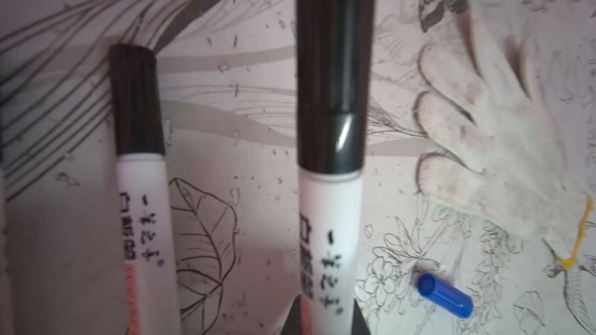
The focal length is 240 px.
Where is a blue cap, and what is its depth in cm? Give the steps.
Location: (434, 289)
Opposite edges: (418, 279), (472, 311)
Apparent span = √((472 − 418)² + (311 − 279)²) = 63 px
Real span ≈ 3.7 cm
Distance = focal length × real span ÷ apparent span = 240 × 3.7 ÷ 63 = 14.1 cm
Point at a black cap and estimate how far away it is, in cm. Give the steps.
Location: (139, 135)
Opposite edges: (130, 44), (141, 152)
Apparent span = √((141 − 130)² + (152 − 44)²) = 109 px
Real span ≈ 3.4 cm
Distance = focal length × real span ÷ apparent span = 240 × 3.4 ÷ 109 = 7.5 cm
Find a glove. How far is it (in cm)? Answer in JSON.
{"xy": [505, 182], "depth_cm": 17.6}
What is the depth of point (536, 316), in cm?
19.5
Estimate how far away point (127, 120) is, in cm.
7.5
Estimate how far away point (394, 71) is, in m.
0.140
